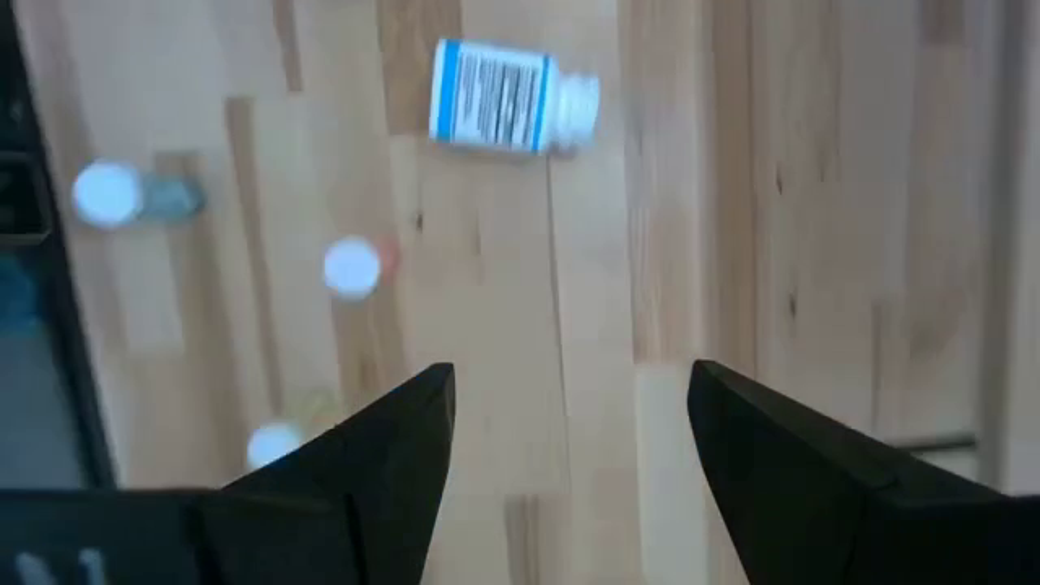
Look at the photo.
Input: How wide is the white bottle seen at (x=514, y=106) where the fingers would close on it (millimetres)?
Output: 47 millimetres
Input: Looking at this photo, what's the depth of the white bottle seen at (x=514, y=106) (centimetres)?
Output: 25.7 centimetres
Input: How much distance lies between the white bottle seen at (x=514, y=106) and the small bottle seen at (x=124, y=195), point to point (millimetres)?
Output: 181 millimetres
